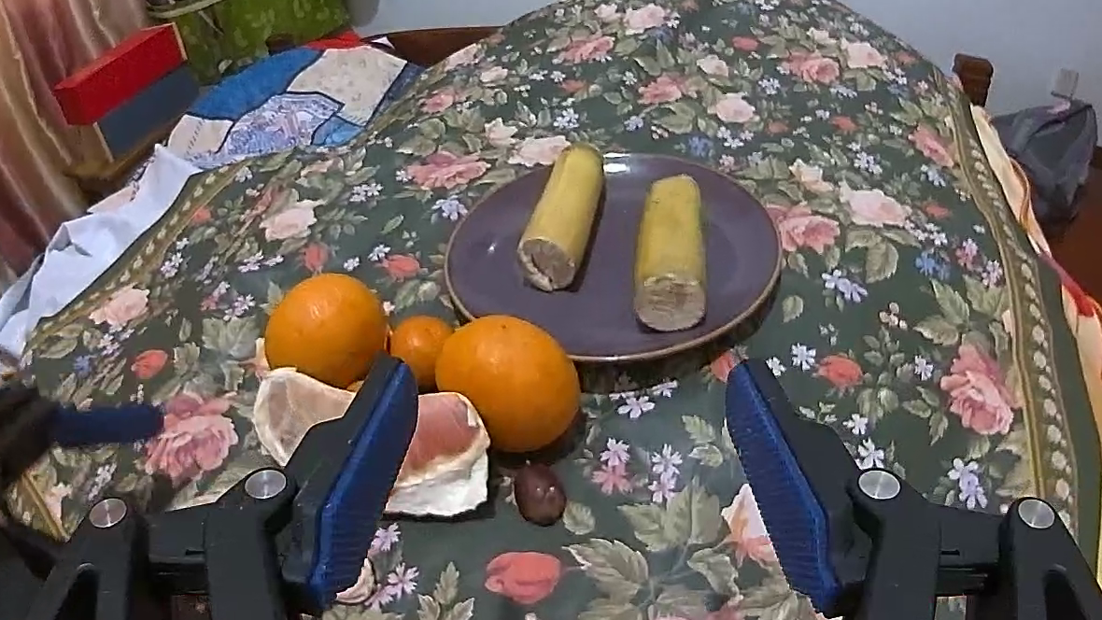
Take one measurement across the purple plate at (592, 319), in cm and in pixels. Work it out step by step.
True span: about 19.2 cm
Edge pixels: (451, 295), (774, 224)
Span in pixels = sqrt((774 - 451)^2 + (295 - 224)^2) = 331 px
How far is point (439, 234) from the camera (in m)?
0.371
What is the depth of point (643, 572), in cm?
19.3
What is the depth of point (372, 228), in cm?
38.0
